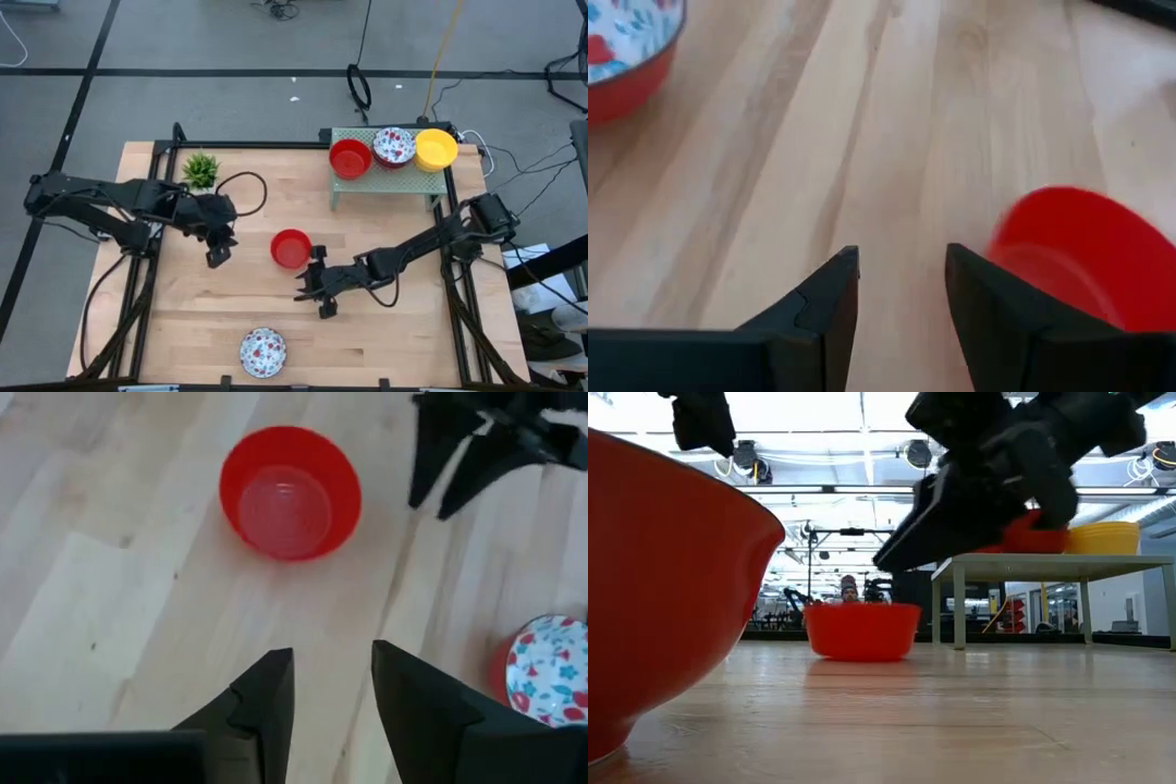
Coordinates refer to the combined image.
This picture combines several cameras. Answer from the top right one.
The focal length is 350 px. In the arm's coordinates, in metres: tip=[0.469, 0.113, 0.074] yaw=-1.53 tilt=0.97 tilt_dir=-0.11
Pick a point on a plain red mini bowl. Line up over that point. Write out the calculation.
Plain red mini bowl: at (1092, 256)
Where the gripper would land: (857, 319)
Error right in the image ~ 0.130 m
Error up in the image ~ 0.036 m
Image right, in the arm's axes = (cos(yaw), sin(yaw)) = (cos(-1.53), sin(-1.53)) = (0.041, -0.999)
Image up, in the arm's axes = (-sin(yaw), cos(yaw)) = (0.999, 0.041)
Move = error right * image right + error up * image up = 0.130 * (0.041, -0.999) + 0.036 * (0.999, 0.041) = (0.041, -0.128) m
New position = tip + move = (0.469, 0.113) + (0.041, -0.128) = (0.510, -0.015) m
Distance to move = sqrt(0.041**2 + (-0.128)**2) = 0.134 m
Already lined up (within 0.02 m)? 0.134 >= 0.02, so no
